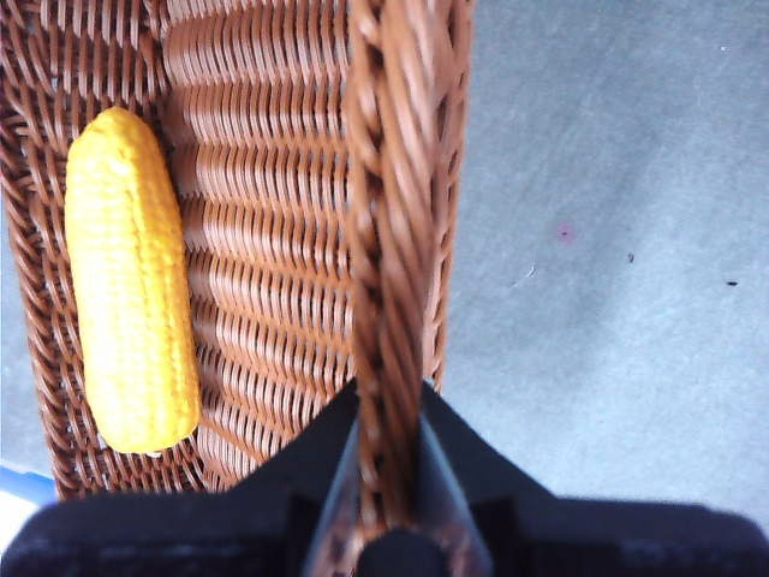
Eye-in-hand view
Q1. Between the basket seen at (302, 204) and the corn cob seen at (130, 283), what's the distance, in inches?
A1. Close to 3.1 inches.

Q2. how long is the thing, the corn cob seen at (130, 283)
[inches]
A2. I'd put the corn cob seen at (130, 283) at 5.6 inches.

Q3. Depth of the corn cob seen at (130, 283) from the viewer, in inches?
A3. 8.4 inches.

